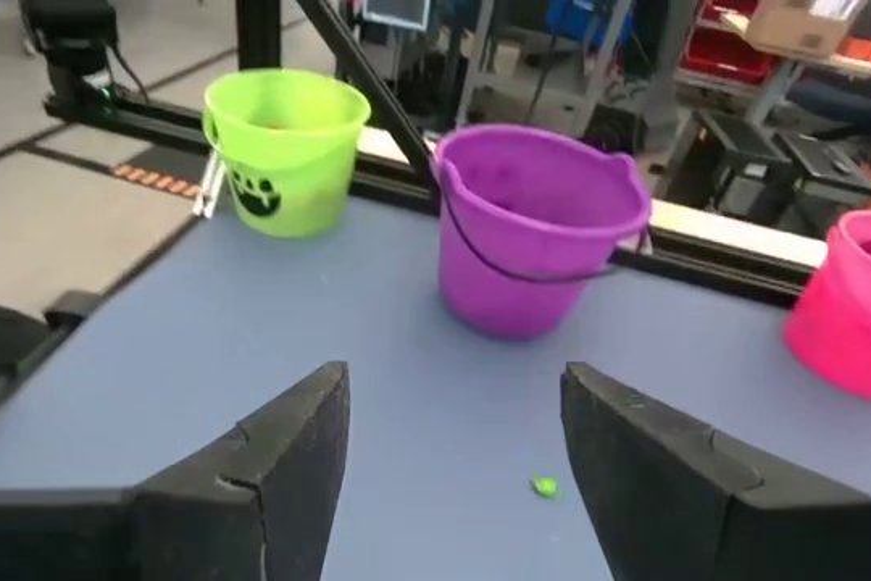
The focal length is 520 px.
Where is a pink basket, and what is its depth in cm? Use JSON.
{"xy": [854, 321], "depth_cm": 42.7}
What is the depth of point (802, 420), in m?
0.419
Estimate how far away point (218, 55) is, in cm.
321.5
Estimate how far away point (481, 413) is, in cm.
38.0
